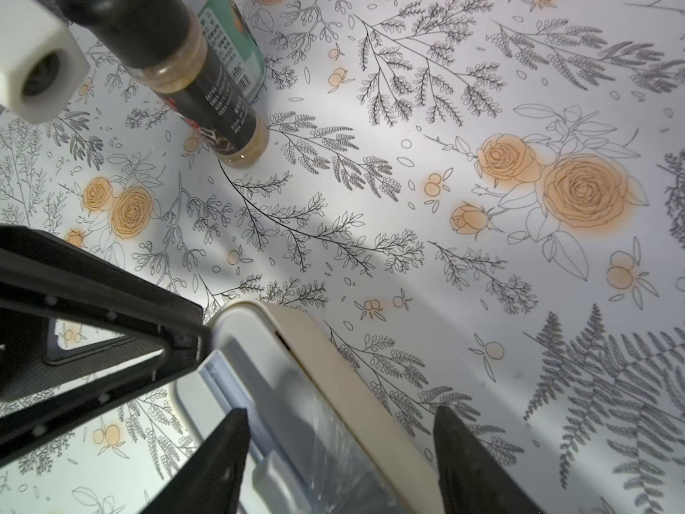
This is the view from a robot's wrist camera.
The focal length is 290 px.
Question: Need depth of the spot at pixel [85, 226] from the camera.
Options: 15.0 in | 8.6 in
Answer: 8.6 in

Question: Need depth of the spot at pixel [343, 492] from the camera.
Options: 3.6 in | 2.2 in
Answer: 3.6 in

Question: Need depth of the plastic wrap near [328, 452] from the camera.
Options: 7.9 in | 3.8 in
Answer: 3.8 in

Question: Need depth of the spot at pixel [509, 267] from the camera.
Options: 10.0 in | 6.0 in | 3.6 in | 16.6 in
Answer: 6.0 in

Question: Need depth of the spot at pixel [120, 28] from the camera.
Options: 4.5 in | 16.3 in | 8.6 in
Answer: 4.5 in

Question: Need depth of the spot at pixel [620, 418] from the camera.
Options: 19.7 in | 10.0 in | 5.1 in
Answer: 5.1 in

